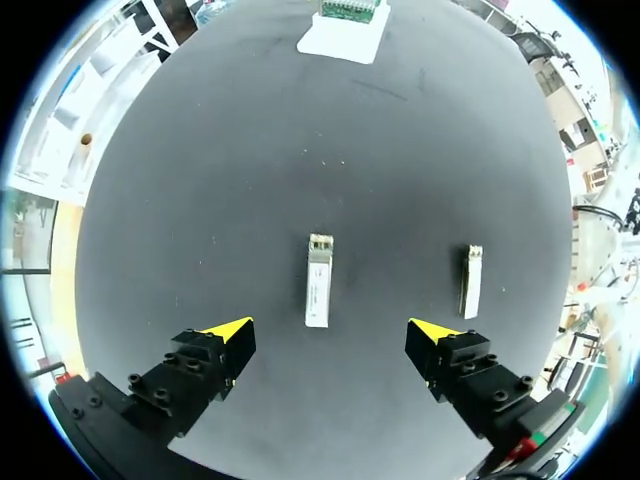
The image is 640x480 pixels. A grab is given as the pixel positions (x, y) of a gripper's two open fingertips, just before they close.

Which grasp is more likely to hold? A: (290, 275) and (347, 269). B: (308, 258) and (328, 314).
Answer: A

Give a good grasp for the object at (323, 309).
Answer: [[290, 281], [346, 284]]

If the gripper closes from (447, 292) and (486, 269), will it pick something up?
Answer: Yes

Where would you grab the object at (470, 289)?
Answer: [[452, 286], [483, 280]]

